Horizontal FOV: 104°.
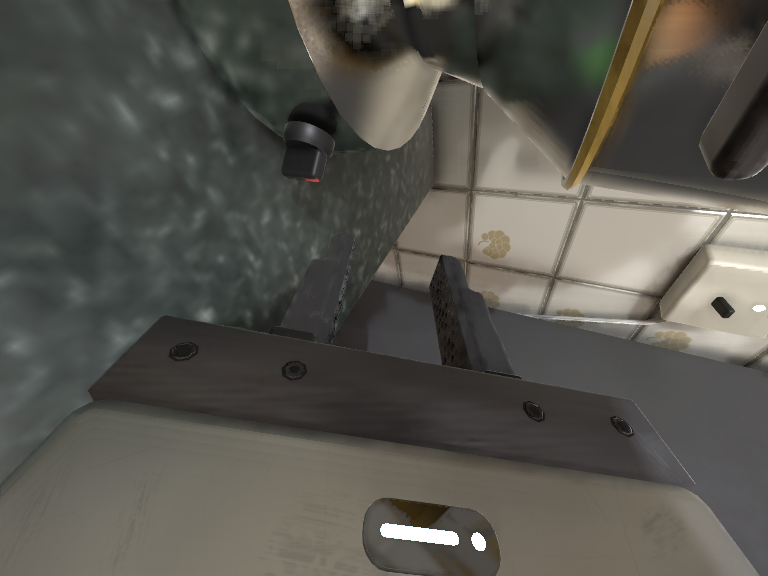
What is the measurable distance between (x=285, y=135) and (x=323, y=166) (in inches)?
0.98

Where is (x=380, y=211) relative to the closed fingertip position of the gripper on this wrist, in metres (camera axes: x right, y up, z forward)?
(-0.009, 0.074, 0.190)

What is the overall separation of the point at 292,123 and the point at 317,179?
3.0cm

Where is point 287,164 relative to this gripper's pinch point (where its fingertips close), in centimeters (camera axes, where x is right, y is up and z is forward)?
(-5.9, 5.6, 1.7)

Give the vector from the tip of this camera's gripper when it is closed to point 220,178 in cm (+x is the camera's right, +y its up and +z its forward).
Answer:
(-9.5, 4.7, 1.2)

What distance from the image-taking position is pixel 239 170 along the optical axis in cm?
17.3

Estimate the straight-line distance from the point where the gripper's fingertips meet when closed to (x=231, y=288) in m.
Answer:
0.11

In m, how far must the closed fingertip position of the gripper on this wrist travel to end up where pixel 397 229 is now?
0.25

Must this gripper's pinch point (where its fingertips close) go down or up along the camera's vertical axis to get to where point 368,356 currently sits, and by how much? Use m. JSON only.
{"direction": "down", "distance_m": 0.028}

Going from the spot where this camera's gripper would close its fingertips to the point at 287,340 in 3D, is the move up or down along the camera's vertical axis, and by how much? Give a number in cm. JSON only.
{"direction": "down", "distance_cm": 2.5}

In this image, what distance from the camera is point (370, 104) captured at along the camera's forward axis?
159 mm

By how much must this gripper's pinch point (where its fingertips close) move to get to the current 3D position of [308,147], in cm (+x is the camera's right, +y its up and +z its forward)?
(-4.6, 6.4, 1.2)

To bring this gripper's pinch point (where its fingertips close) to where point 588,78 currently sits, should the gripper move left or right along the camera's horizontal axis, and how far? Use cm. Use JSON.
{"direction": "right", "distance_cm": 5.7}

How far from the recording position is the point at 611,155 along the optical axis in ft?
0.36

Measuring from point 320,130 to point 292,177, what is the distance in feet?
0.10

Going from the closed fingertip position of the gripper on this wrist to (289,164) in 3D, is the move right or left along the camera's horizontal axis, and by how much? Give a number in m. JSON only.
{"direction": "left", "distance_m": 0.058}

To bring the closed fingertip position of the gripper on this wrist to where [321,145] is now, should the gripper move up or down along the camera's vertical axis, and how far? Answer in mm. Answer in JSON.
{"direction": "up", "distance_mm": 63}

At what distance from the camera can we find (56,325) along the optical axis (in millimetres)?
117

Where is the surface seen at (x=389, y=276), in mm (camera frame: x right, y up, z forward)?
(13, 28, 722)

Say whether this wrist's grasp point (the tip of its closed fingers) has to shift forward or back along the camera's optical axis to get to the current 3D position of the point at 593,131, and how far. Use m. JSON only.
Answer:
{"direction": "back", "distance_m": 0.055}
